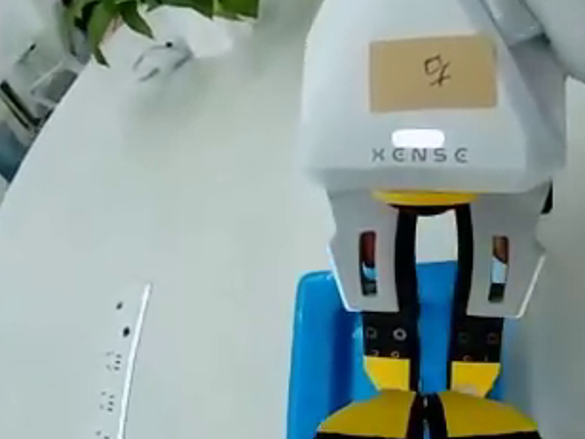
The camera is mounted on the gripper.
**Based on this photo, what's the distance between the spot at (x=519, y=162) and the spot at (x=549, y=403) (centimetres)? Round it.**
22 cm

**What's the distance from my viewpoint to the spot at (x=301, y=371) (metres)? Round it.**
0.23 m

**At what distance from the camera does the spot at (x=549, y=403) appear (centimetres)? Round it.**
20 cm

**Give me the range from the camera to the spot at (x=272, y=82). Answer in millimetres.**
504 mm

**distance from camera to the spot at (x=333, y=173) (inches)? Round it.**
3 in

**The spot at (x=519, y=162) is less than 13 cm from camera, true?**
yes

